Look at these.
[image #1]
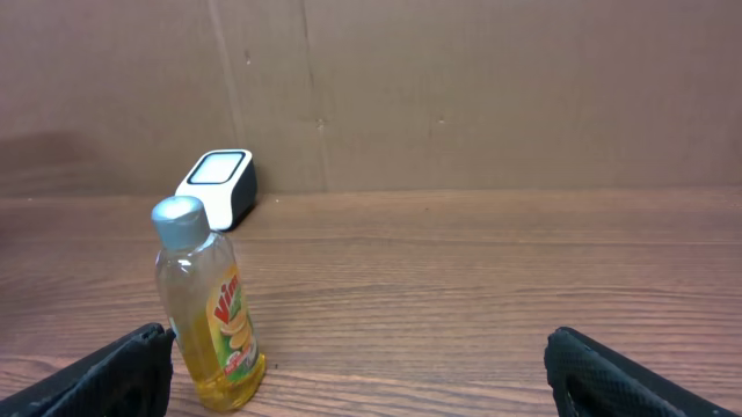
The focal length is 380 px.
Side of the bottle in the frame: left.
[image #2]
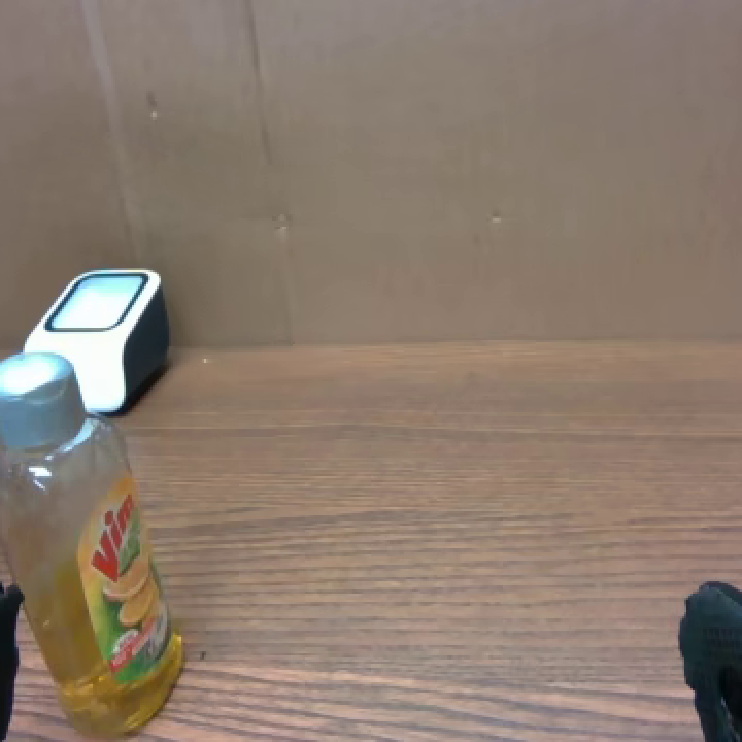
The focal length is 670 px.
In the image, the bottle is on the left.
